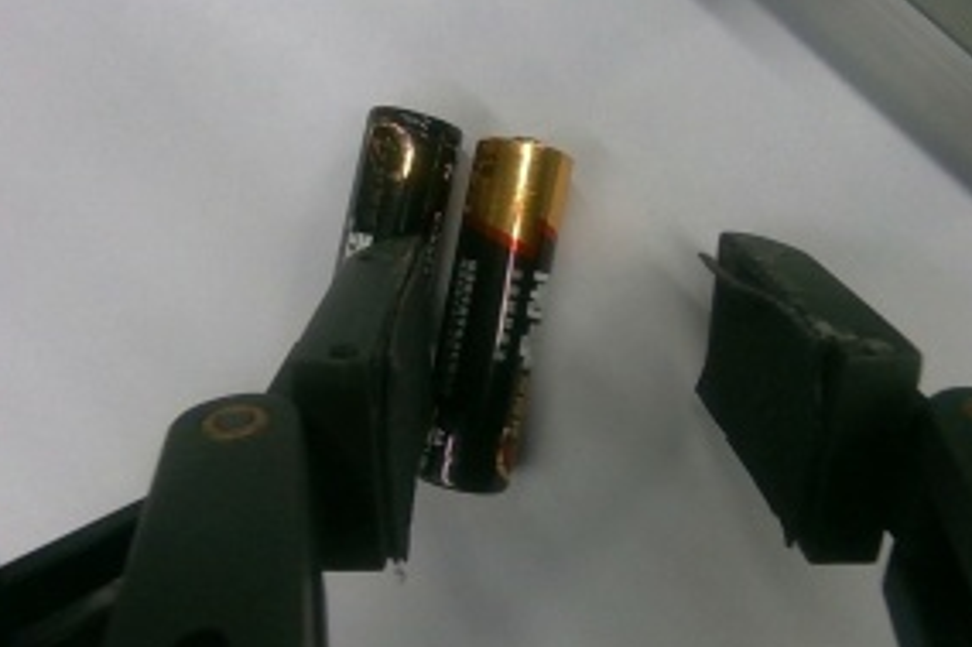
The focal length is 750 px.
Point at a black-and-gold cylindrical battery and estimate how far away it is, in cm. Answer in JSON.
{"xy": [518, 166], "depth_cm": 10.3}
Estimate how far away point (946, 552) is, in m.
0.065
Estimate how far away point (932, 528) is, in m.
0.067
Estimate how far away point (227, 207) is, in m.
0.121
